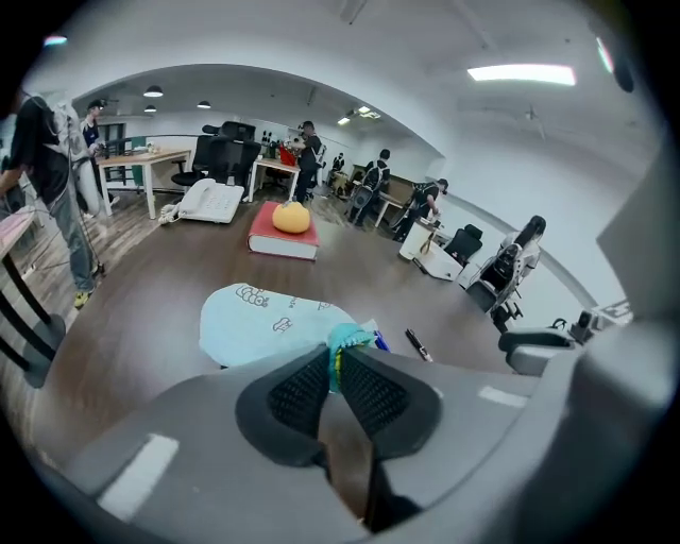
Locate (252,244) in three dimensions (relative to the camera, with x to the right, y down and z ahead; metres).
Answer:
(-0.199, -0.057, 0.355)

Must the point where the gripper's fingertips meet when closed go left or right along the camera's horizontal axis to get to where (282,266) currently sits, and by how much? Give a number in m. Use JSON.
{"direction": "left", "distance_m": 0.133}

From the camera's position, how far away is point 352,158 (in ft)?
17.30

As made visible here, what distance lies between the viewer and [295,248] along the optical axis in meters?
0.39

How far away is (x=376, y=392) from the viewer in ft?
0.23

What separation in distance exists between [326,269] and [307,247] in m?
0.08

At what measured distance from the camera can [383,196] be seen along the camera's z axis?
146.70 inches

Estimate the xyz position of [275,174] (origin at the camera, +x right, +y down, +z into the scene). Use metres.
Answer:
(-1.456, -2.311, 3.446)

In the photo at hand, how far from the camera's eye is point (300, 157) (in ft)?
8.84

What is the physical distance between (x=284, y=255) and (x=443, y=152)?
3.97 metres

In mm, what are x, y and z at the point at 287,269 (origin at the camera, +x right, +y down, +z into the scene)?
(-111, 1, 362)

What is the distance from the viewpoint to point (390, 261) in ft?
1.97

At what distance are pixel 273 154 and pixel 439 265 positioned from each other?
4070 millimetres

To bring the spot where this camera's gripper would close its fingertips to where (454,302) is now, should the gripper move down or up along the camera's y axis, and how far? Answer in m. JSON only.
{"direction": "down", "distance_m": 0.076}

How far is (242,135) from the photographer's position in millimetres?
1041

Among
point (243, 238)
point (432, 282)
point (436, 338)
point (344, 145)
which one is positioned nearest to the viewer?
point (436, 338)

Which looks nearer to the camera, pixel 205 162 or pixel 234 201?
pixel 234 201

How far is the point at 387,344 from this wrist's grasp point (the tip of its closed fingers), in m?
0.22

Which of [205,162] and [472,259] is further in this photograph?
[472,259]

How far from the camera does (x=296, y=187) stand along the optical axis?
3.05m

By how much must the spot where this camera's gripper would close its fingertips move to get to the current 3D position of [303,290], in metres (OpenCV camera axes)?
(-0.074, -0.008, 0.216)

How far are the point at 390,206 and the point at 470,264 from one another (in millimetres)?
2550

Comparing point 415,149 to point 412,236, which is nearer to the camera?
point 412,236

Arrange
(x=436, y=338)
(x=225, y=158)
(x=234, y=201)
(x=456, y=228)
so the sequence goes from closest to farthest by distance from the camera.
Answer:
(x=436, y=338), (x=234, y=201), (x=225, y=158), (x=456, y=228)

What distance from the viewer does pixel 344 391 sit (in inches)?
3.82

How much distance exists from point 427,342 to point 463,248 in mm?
2859

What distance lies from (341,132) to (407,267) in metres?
6.32
